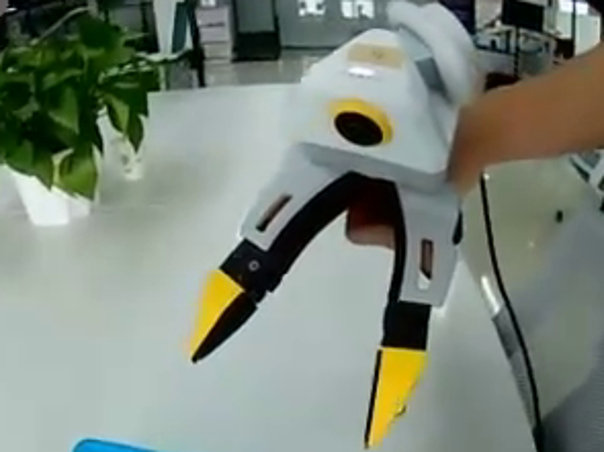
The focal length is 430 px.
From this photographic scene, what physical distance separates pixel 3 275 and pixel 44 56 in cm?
33.3

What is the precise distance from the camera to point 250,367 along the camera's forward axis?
37.8 cm

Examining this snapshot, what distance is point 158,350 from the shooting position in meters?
0.391

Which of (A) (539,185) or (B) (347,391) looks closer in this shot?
(B) (347,391)

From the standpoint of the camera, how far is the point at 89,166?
0.555 meters

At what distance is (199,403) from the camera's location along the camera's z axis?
0.335 metres

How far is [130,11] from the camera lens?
16.458 ft

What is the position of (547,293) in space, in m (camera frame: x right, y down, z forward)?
(0.265, 0.061, 0.404)

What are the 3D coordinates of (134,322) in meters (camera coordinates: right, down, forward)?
(-0.177, 0.102, 0.427)

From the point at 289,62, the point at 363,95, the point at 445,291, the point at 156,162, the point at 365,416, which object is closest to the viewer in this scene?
the point at 363,95

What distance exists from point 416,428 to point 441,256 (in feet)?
0.620

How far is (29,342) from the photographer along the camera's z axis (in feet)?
1.262

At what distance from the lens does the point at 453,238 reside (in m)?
0.207

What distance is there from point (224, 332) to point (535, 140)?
239 mm

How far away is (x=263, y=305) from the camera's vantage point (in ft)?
1.504

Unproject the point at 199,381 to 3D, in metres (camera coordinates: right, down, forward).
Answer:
(-0.088, 0.138, 0.359)

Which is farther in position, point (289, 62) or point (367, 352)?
point (289, 62)

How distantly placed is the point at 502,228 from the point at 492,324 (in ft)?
7.264

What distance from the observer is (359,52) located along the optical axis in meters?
0.181

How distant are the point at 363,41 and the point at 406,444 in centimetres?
28.5

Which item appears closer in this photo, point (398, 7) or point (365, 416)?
point (398, 7)

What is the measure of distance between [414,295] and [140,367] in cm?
28.3

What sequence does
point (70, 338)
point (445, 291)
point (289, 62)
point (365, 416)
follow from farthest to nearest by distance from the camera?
point (289, 62) > point (70, 338) > point (365, 416) > point (445, 291)
